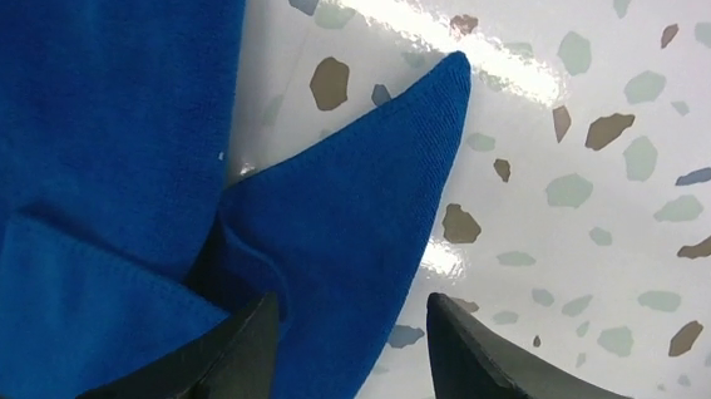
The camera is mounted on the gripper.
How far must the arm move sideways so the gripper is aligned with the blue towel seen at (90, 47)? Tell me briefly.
From here, 88 mm to the left.

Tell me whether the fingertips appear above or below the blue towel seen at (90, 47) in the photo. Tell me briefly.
The fingertips appear below the blue towel seen at (90, 47) in the photo.

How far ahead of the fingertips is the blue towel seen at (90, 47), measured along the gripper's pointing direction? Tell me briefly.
Estimated 75 mm.

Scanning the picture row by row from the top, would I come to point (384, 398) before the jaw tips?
No.

